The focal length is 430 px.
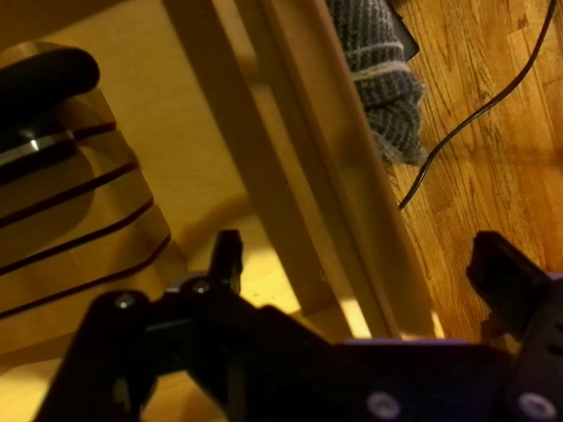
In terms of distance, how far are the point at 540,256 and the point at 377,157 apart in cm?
117.9

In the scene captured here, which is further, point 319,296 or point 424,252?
point 424,252

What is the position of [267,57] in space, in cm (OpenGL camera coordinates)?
(-0.5, 5.6, -15.6)

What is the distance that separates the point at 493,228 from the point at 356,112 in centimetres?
109.7

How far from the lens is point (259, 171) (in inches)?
9.69

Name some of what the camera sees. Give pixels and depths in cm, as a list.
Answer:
- slotted tray [17,240]: 20.5 cm

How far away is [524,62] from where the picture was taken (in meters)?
1.023

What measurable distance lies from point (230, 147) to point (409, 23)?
915 millimetres

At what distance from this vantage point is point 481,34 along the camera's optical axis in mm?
1010

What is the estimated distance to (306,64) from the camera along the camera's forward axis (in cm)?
14.5

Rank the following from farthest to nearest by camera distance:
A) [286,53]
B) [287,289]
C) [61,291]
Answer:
1. [287,289]
2. [61,291]
3. [286,53]

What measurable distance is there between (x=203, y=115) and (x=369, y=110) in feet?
0.309

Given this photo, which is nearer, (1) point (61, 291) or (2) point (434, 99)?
(1) point (61, 291)

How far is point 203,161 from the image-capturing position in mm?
244

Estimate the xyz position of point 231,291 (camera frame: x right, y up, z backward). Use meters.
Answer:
(-0.014, -0.022, -0.117)

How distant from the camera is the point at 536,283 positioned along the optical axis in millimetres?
125

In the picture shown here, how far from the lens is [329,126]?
5.93 inches

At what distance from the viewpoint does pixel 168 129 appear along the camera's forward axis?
23.9cm
